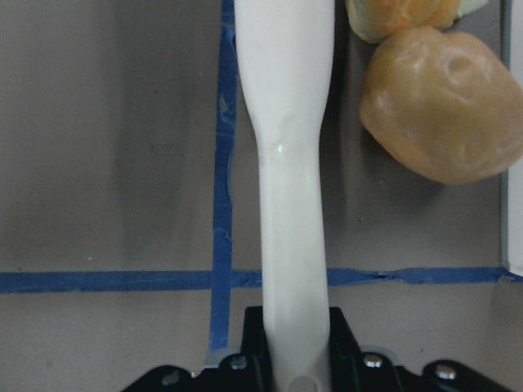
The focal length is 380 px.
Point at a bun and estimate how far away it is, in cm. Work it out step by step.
Position in the image: (441, 107)
Opposite edges: (440, 33), (440, 182)
Span in pixels = 182 - 33 = 149 px
True span ≈ 6.9 cm
Depth = focal length × true span / span in pixels = 380 × 6.9 / 149 = 17.6 cm
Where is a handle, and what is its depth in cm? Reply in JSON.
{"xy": [286, 205], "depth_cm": 14.3}
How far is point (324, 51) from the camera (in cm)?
15.1
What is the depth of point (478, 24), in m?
0.230
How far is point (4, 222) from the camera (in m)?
0.180
